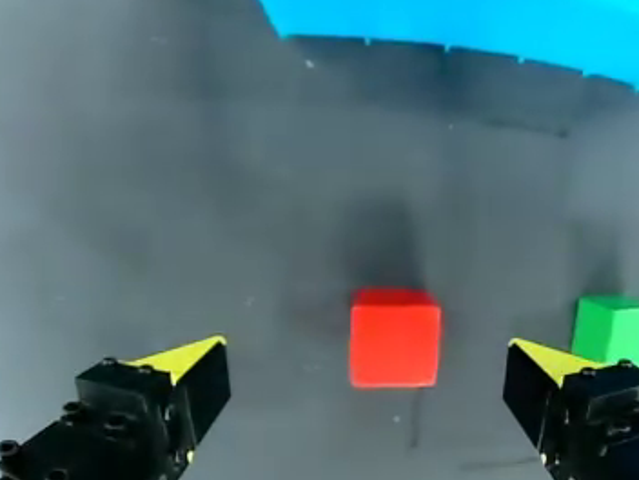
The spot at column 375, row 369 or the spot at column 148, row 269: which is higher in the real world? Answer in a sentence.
The one that's higher is the spot at column 375, row 369.
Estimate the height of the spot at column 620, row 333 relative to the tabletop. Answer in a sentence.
The spot at column 620, row 333 is 0.029 meters above the tabletop.
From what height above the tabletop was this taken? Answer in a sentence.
The lens's height over the tabletop is 0.152 meters.
